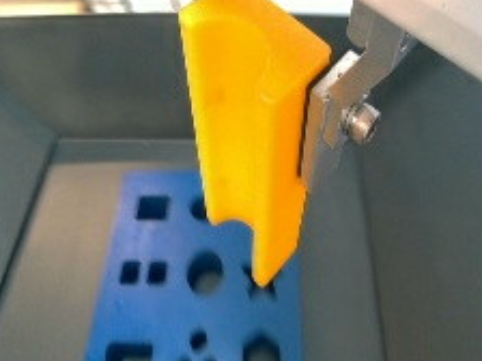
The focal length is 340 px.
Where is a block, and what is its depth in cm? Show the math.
Location: (183, 334)
Endpoints: (100, 295), (298, 304)
Span in pixels = √((298 - 100)² + (304 - 295)²) = 198 px
Actual span ≈ 22.3 cm
Distance from the camera = focal length · actual span / span in pixels = 340 · 22.3 / 198 = 38.3 cm
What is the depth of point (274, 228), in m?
0.152
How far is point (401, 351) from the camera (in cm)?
37.5
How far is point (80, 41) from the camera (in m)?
0.450
